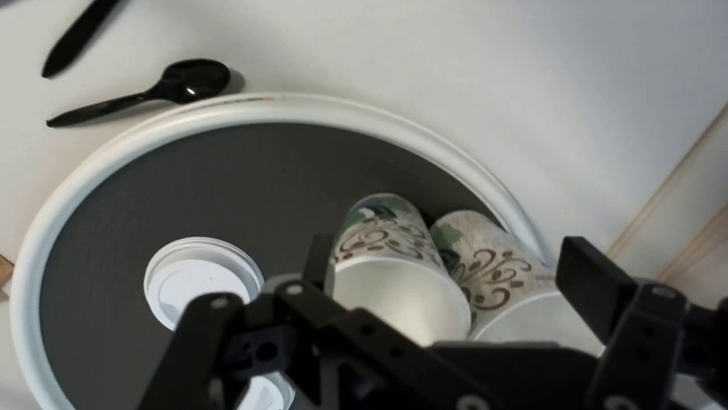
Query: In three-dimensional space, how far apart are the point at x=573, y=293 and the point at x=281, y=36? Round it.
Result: Approx. 9 inches
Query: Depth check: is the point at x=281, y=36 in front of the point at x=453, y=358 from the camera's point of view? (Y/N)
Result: N
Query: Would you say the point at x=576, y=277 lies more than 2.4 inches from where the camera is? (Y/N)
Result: Y
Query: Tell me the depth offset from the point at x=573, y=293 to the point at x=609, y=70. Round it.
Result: Approx. 6 inches
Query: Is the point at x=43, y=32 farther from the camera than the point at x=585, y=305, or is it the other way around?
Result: The point at x=43, y=32
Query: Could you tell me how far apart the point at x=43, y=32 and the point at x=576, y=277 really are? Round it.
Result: Approx. 14 inches
